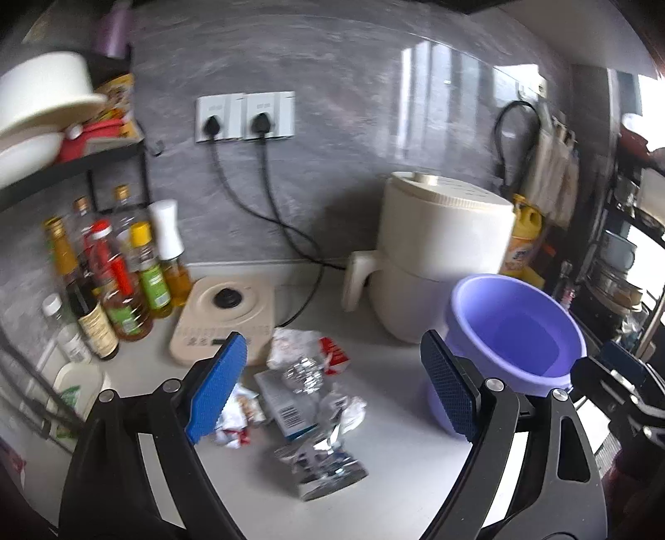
If you stretched a string from the surface at [121, 293] straight to the surface at [146, 138], how long would it be in cm? Roughly is fine.

29 centimetres

If you stretched a string from the surface at [372, 100] straight to the surface at [399, 177], how long would it be in cm? Roughly is fine.

18 centimetres

If you stretched a string from the surface at [518, 245] straight to the surface at [396, 105], how long would it be in cm? Roughly is fine.

46 centimetres

Is the surface at [146, 138] less than 70 centimetres away from where the picture was taken? (yes/no)

Yes

How far is the surface at [518, 245] from me, looking through this camera in cm? Roughly is fine.

53 centimetres

How far does the surface at [399, 177] lie from the point of view of this shot in cm? Roughly is fine.

36 centimetres

Estimate depth: the surface at [121, 293]. In cm, please. Roughly is fine.

31 centimetres

